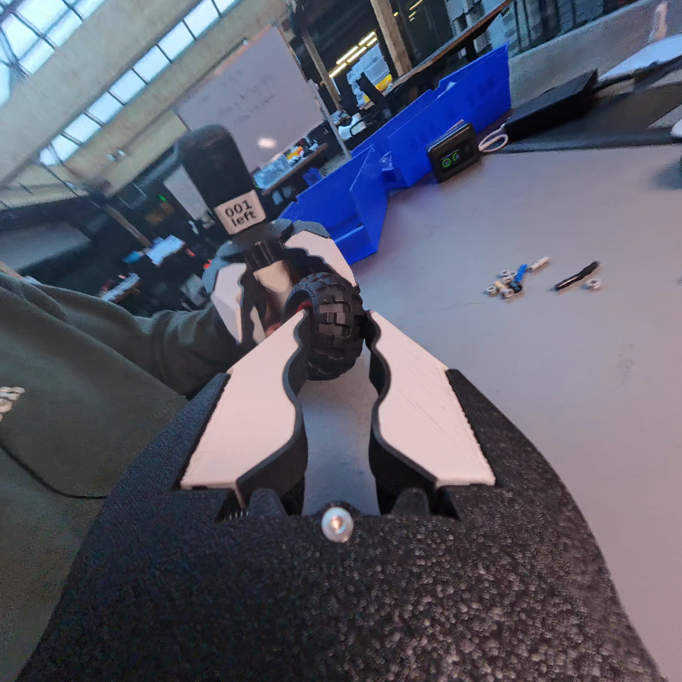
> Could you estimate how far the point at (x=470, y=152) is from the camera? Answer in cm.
Approximately 47.7 centimeters.
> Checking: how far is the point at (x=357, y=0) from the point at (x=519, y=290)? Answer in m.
Approximately 7.112 meters.
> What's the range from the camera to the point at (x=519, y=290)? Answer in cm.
Approximately 23.8 centimeters.
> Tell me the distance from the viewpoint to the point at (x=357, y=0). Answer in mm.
Approximately 4694 millimeters.
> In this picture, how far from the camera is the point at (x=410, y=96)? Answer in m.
Approximately 3.265 meters.
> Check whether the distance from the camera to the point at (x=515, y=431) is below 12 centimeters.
Yep.
